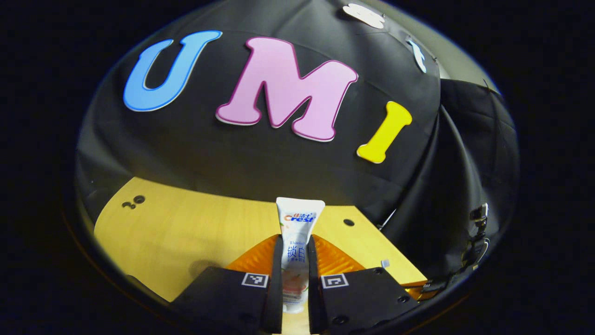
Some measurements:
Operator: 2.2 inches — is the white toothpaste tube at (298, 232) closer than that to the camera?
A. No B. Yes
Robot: A. No
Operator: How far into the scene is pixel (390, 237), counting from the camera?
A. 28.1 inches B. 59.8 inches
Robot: A. 28.1 inches
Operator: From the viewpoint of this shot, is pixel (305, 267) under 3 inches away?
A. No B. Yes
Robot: A. No
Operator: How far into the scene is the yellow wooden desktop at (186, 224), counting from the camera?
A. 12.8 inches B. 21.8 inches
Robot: A. 12.8 inches
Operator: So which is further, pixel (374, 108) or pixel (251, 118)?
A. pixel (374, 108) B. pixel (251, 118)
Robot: A. pixel (374, 108)
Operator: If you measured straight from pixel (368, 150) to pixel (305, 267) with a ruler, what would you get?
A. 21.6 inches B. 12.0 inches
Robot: A. 21.6 inches
